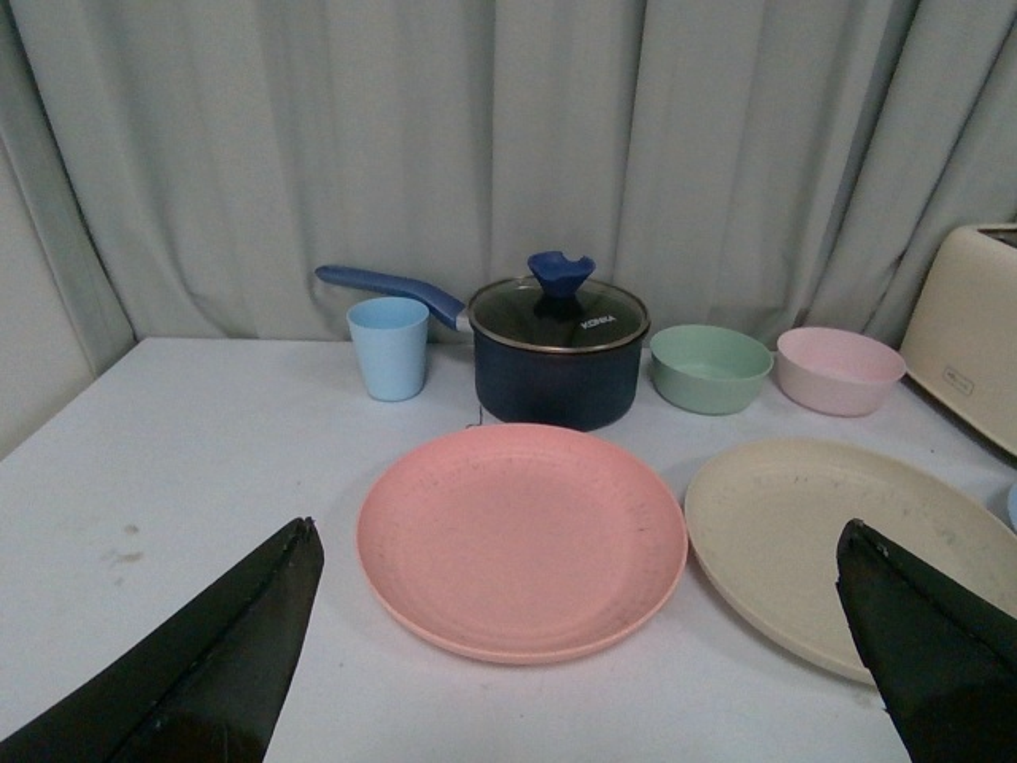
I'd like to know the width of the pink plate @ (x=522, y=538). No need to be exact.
About 22 centimeters
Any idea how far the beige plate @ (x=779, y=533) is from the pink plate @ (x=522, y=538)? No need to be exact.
About 19 centimeters
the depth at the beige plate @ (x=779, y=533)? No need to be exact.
About 46 centimeters
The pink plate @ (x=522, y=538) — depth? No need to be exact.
About 46 centimeters
